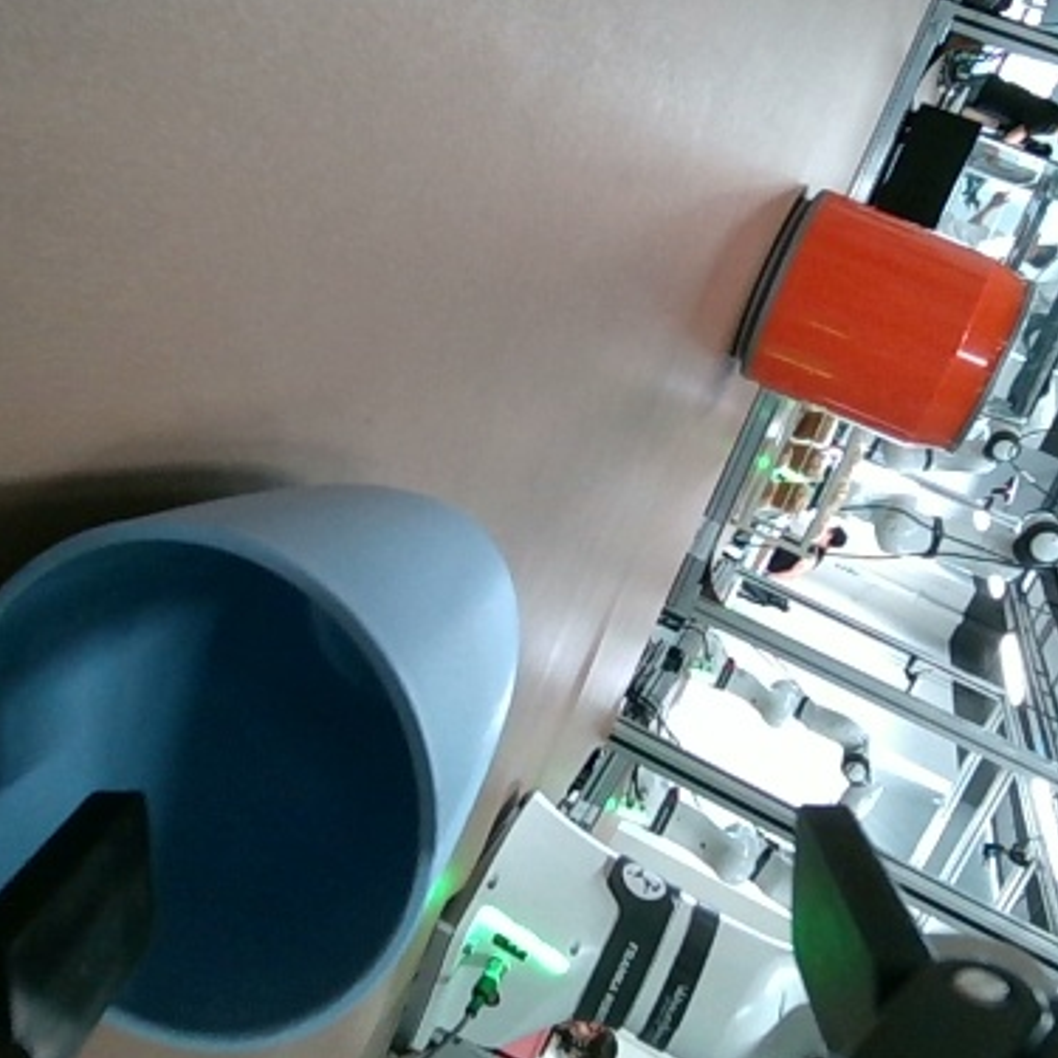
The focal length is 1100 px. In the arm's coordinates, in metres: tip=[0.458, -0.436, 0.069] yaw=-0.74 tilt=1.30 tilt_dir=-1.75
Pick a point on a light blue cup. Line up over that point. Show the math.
Light blue cup: at (286, 664)
Spot straight below the gripper: (91, 651)
Error right in the image ≈ 0.022 m
Error up in the image ≈ -0.040 m
Image right, in the arm's axes = (cos(yaw), sin(yaw)) = (cos(-0.74), sin(-0.74)) = (0.738, -0.674)
Image up, in the arm's axes = (-sin(yaw), cos(yaw)) = (0.674, 0.738)
Move = error right × image right + error up × image up = 0.022 × (0.738, -0.674) + (-0.040) × (0.674, 0.738) = (-0.011, -0.044) m
Target = tip + move = (0.458, -0.436) + (-0.011, -0.044) = (0.447, -0.480) m
Length of the move = √((-0.011)² + (-0.044)²) = 0.045 m
Already lined up (within 0.02 m)? 0.045 ≥ 0.02, so no
